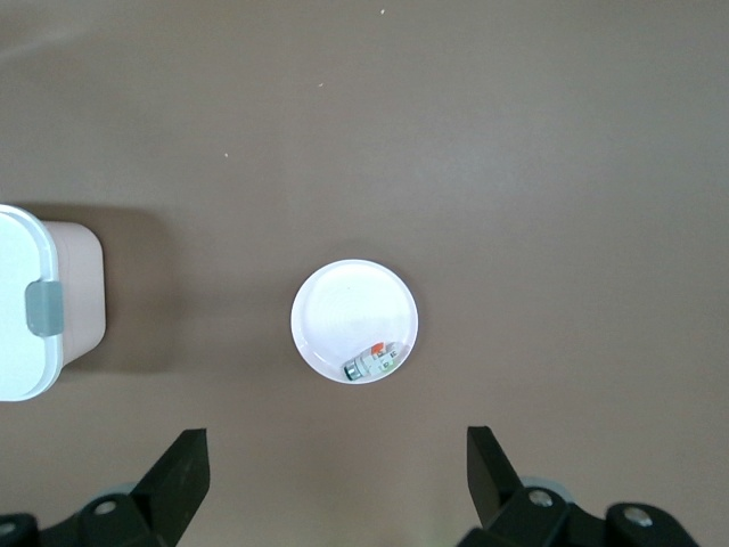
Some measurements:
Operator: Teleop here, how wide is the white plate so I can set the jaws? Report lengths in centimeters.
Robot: 18.6
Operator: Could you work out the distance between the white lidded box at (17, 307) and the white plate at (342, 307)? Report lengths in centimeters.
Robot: 39.9
